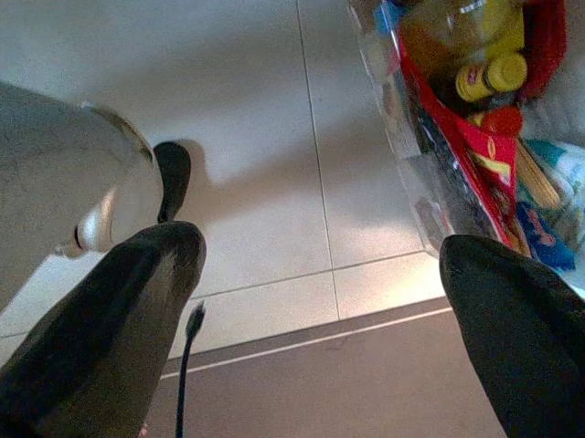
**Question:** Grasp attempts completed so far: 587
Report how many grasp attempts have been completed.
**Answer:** 587 grasp attempts

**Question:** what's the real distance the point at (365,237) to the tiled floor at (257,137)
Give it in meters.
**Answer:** 0.276 m

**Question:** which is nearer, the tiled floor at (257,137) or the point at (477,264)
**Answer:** the point at (477,264)

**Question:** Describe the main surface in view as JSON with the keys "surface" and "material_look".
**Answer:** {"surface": "floor", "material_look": "pale tiles with thin dark joints"}

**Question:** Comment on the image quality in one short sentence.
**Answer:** The photo is rather dim and grainy, with soft detail.

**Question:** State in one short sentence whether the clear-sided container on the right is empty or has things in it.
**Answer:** The container has many colorful items in it.

